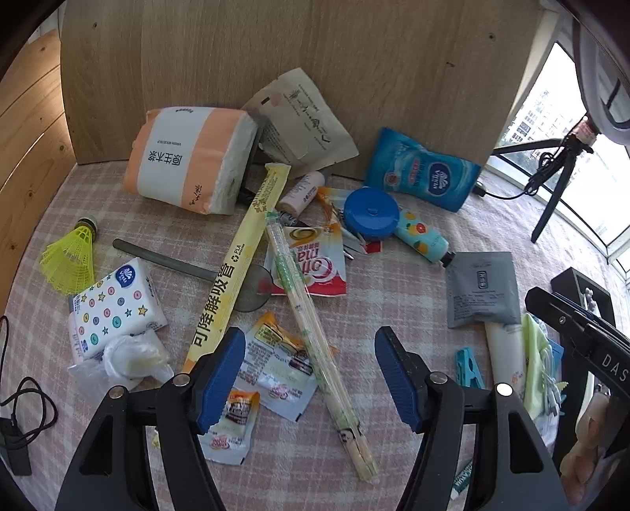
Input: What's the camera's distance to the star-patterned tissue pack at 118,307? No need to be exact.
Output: I'd say 12 centimeters.
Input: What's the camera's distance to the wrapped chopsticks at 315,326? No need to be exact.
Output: I'd say 16 centimeters.
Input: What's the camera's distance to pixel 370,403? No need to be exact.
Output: I'd say 15 centimeters.
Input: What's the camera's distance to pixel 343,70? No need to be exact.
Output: I'd say 15 centimeters.
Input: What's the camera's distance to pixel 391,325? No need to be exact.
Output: I'd say 17 centimeters.
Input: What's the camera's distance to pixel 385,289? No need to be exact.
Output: I'd say 19 centimeters.
